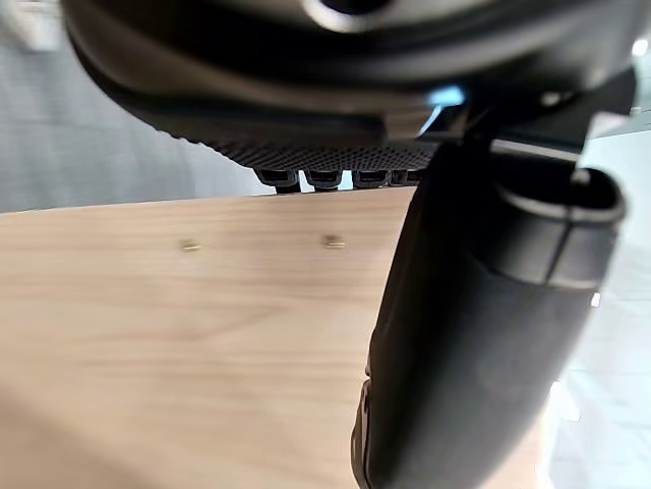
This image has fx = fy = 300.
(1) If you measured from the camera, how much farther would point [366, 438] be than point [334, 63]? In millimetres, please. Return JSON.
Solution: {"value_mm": 27}
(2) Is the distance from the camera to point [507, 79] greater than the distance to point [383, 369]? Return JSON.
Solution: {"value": false}
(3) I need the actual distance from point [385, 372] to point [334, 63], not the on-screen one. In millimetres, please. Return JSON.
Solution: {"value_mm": 58}
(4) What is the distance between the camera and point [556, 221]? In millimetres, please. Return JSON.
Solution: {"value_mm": 44}
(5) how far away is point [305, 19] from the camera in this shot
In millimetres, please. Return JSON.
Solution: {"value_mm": 40}
